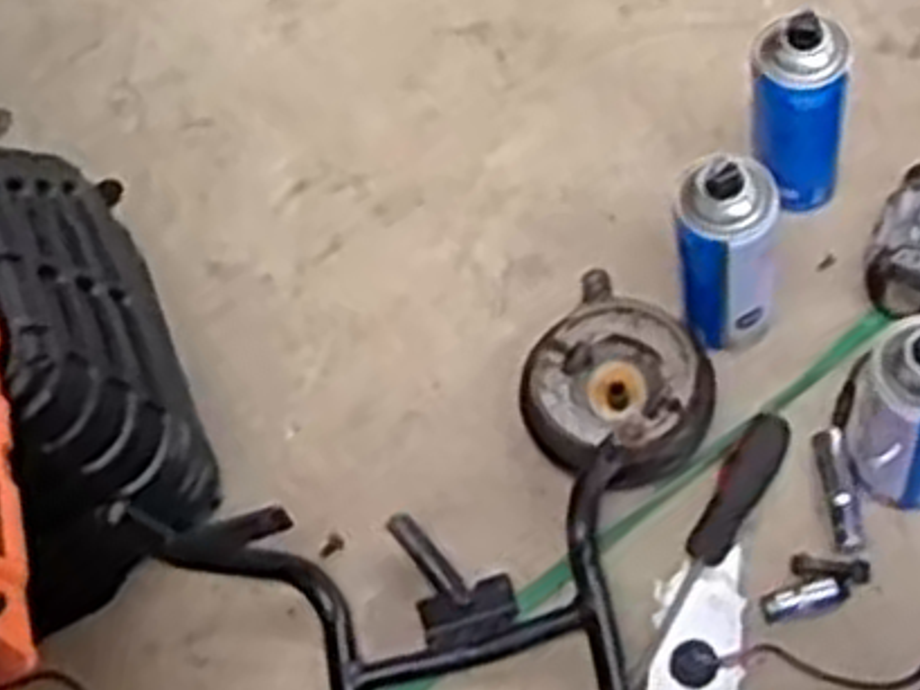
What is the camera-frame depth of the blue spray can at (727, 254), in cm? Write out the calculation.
Edges: (727, 154), (727, 350)
Actual size across the view ≈ 12.7 cm
Size in pixels = 350 - 154 = 196 px
Focal length ≈ 1470 px
Distance = focal length * actual size / size in pixels = 1470 * 12.7 / 196 = 95.2 cm
